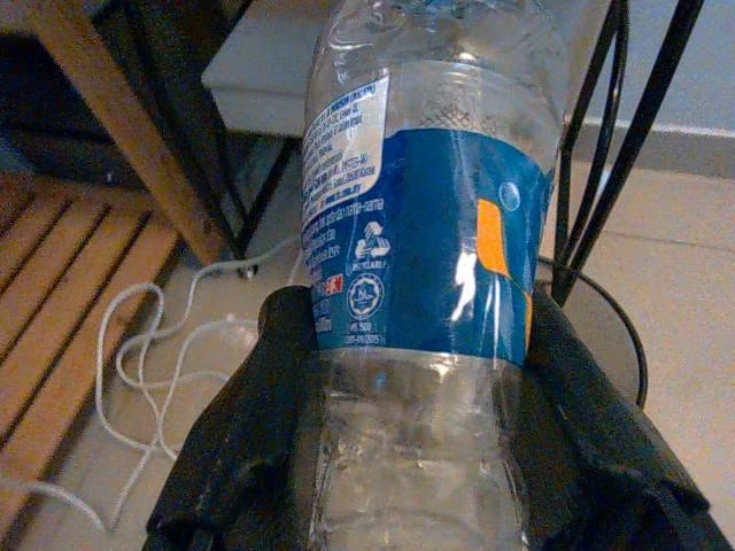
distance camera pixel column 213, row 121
approximately 70.6 cm
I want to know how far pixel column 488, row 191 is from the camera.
approximately 7.0 cm
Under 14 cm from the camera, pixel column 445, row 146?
yes
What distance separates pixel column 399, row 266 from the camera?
approximately 6.8 cm
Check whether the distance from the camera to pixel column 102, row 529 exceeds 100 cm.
no
